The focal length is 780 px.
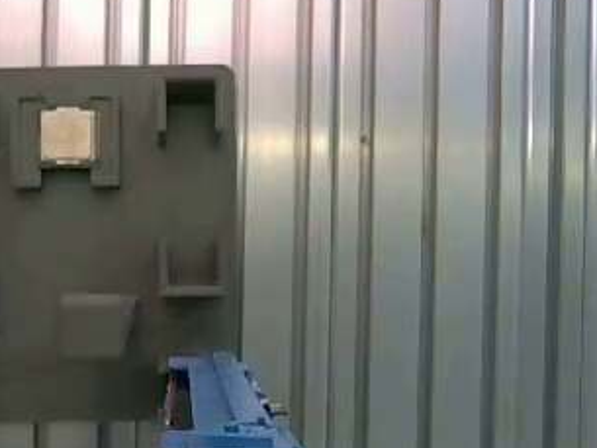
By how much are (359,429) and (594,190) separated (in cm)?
21.0

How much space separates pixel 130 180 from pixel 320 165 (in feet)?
0.39

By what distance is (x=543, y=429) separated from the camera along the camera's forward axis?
50.5 cm

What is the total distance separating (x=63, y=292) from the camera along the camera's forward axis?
458 mm

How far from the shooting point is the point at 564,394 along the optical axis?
509mm

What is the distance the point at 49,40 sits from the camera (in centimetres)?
47.5

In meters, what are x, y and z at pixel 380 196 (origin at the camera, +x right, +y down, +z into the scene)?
(0.049, -0.017, 0.498)

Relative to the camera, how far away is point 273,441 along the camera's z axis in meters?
0.13

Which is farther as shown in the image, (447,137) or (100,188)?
(447,137)

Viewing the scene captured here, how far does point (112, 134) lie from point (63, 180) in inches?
1.64

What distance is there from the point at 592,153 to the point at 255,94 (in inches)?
8.45

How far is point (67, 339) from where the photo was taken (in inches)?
12.78

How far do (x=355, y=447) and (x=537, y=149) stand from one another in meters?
0.22

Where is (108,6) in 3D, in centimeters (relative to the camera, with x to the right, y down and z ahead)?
(-11.9, -13.7, 48.2)

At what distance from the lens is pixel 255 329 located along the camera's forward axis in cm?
48.1

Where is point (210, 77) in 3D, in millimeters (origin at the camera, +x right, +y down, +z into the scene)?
(-55, -89, 476)

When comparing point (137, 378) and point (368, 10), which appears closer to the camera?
point (137, 378)

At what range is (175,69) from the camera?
0.47 meters

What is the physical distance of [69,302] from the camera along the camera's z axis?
0.33m

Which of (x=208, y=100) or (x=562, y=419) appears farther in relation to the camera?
(x=562, y=419)

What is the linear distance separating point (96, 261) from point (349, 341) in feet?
0.54
